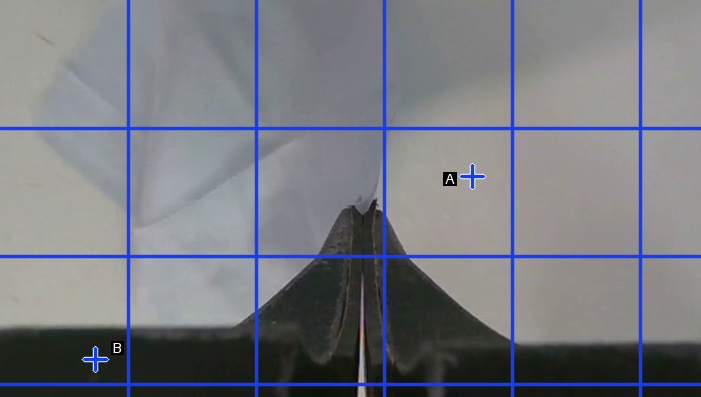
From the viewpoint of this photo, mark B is 3.4 centimetres away.
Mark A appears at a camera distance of 18.2 centimetres.
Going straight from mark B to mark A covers 15.9 centimetres.
